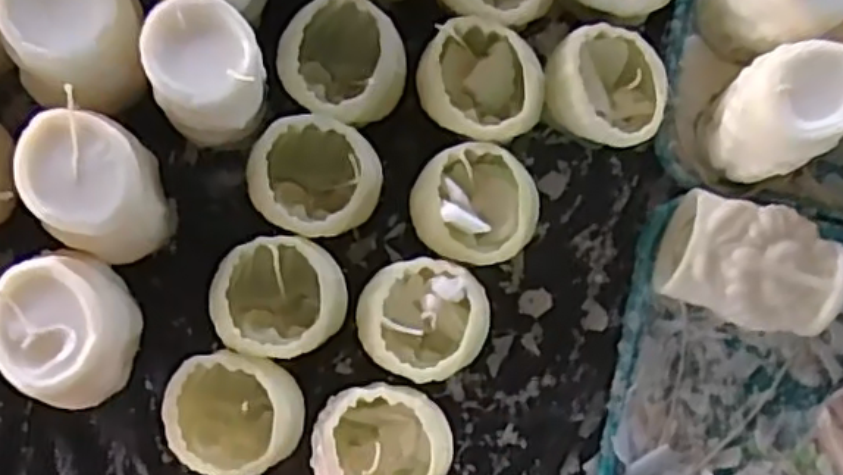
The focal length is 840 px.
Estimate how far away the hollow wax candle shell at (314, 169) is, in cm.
51.9
